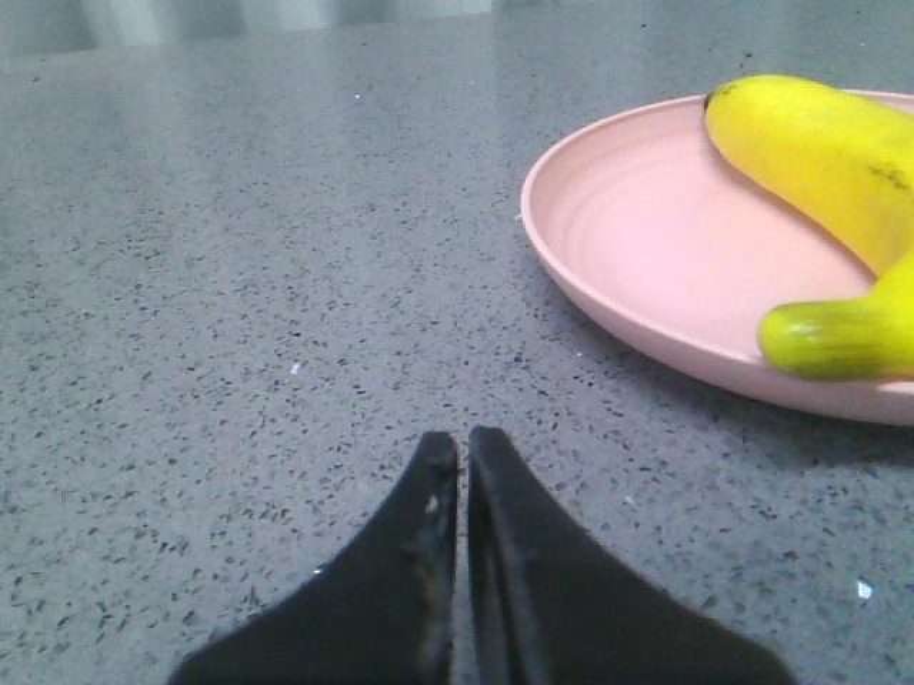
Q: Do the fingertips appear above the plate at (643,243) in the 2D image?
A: no
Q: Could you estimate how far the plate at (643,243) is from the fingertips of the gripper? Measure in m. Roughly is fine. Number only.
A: 0.17
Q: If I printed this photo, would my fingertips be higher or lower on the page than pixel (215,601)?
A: higher
